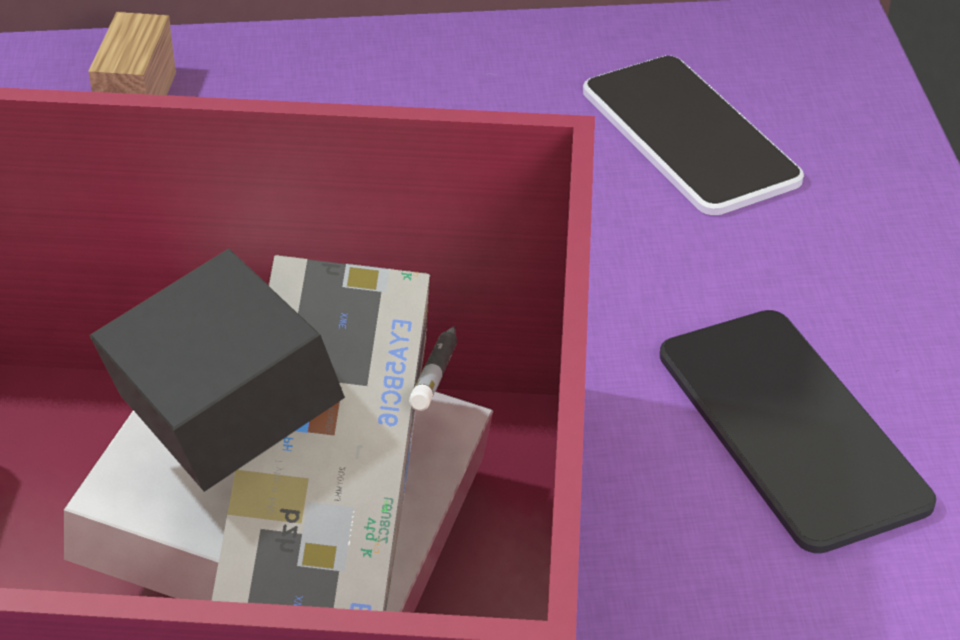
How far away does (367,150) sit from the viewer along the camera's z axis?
826 mm

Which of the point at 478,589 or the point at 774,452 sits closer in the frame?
the point at 478,589

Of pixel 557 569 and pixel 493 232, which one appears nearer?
pixel 557 569

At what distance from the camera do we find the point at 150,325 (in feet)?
2.447

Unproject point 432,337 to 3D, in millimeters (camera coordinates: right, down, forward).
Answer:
(-24, 9, 900)

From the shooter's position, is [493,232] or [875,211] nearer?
[493,232]

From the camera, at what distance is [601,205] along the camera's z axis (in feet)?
3.422

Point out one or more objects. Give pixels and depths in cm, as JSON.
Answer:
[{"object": "box", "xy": [218, 367], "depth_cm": 71.9}, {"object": "pen", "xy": [433, 370], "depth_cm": 76.6}]

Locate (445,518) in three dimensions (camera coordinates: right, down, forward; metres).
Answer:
(-0.015, 0.088, 0.799)

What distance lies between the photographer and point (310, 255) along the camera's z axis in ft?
2.855

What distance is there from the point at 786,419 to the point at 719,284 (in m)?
0.115

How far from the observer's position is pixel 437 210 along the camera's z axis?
84.7 cm

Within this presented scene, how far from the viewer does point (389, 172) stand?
2.735ft

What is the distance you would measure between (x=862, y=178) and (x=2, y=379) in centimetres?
50.3

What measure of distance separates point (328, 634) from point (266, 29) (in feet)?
2.154

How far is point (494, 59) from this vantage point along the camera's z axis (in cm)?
115.5

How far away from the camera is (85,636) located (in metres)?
0.607

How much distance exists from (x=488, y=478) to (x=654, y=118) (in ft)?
1.021
